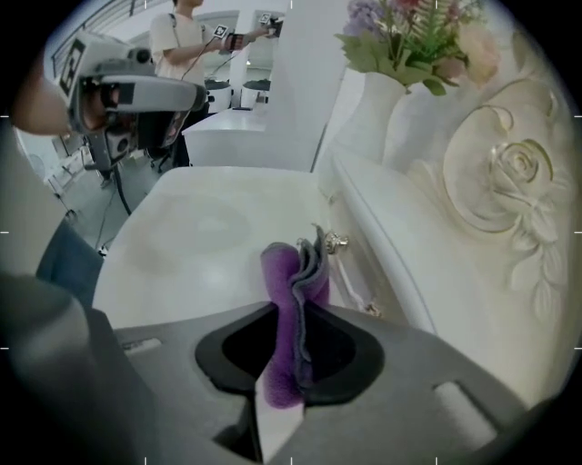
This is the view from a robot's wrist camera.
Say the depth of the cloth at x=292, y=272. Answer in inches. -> approx. 4 in
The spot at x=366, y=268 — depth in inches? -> approx. 4 in
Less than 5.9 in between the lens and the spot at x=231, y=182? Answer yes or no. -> no
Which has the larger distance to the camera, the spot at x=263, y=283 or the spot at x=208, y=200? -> the spot at x=208, y=200
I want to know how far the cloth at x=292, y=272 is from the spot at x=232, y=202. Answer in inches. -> approx. 6 in
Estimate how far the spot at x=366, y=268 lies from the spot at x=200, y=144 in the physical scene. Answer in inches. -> approx. 29 in
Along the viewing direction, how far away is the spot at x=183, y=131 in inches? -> approx. 16 in
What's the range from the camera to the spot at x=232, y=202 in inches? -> approx. 8 in
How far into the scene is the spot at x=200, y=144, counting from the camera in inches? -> approx. 19 in
